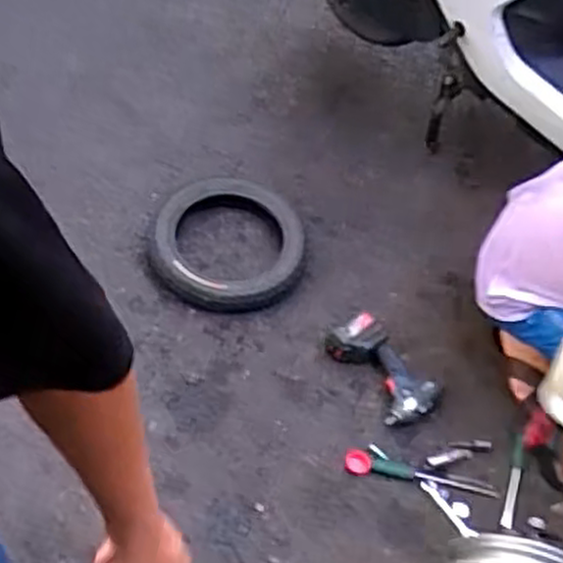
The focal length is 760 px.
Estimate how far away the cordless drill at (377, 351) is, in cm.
159.0
